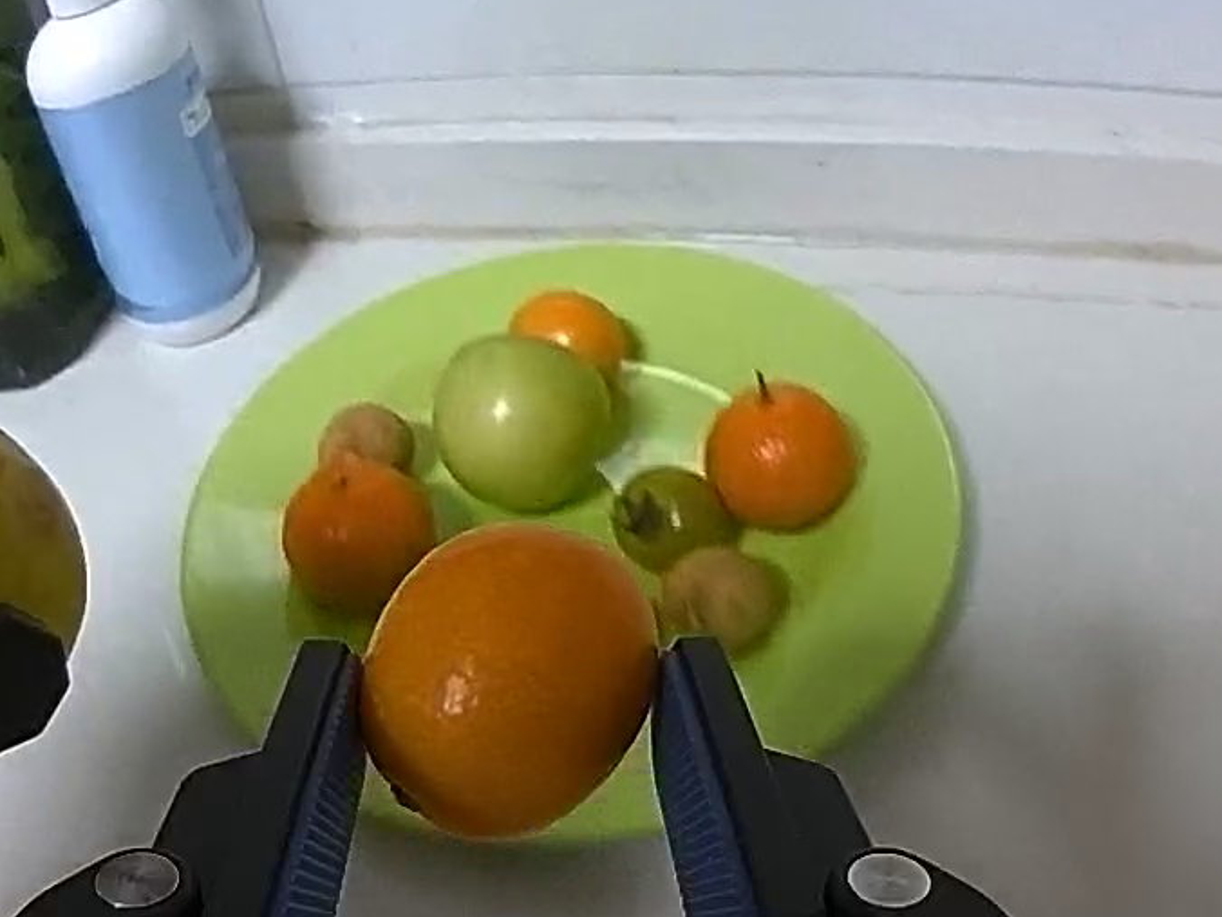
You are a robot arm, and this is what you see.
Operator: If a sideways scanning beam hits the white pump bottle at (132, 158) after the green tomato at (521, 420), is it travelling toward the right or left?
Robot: Left
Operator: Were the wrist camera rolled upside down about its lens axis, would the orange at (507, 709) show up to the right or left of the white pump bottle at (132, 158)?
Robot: Left
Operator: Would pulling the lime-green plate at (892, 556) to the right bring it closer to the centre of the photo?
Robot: No
